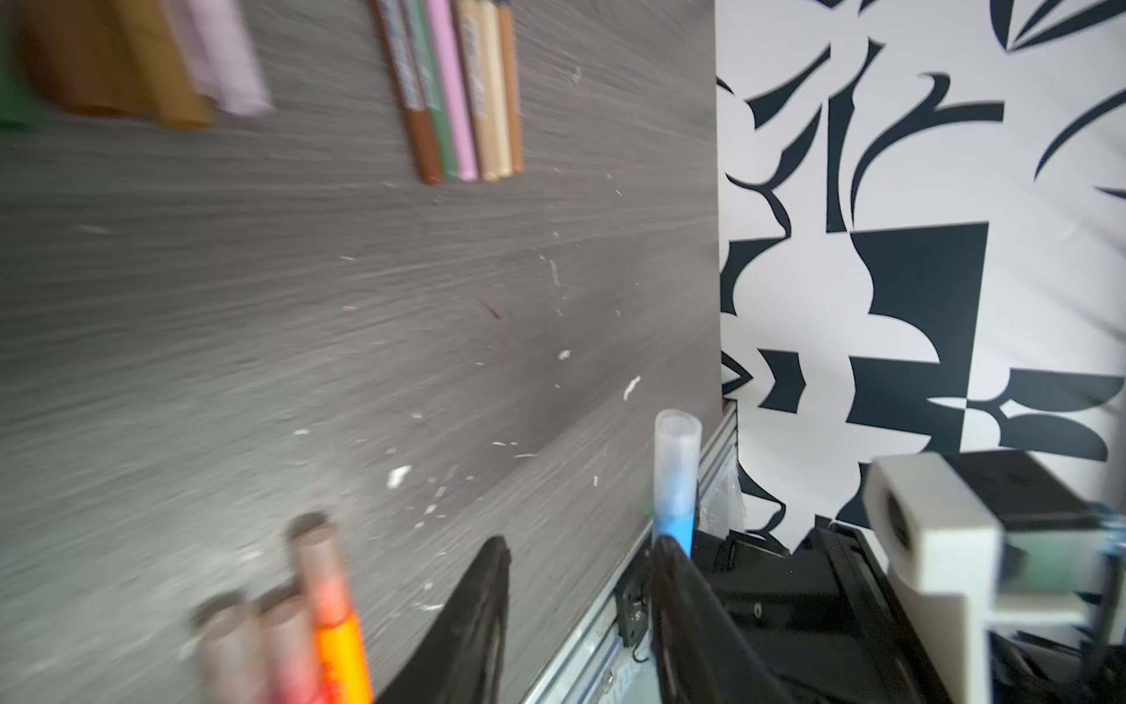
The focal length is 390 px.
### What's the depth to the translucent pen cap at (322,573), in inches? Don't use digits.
Six inches.

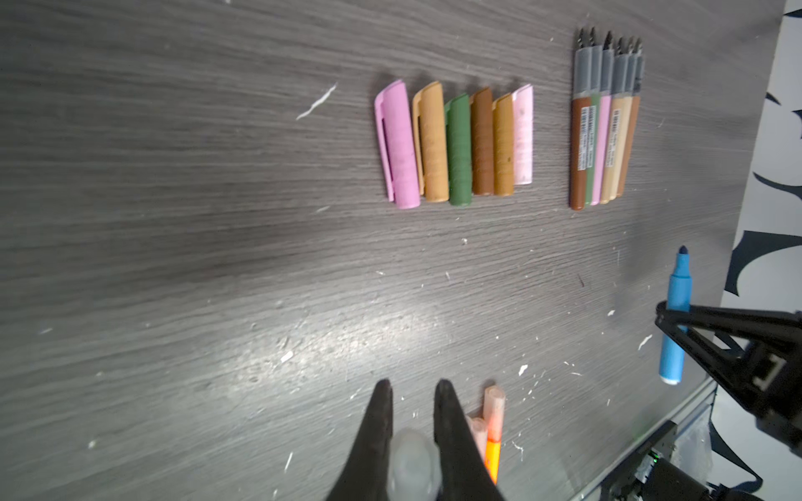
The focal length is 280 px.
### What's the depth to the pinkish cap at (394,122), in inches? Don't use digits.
Five inches.

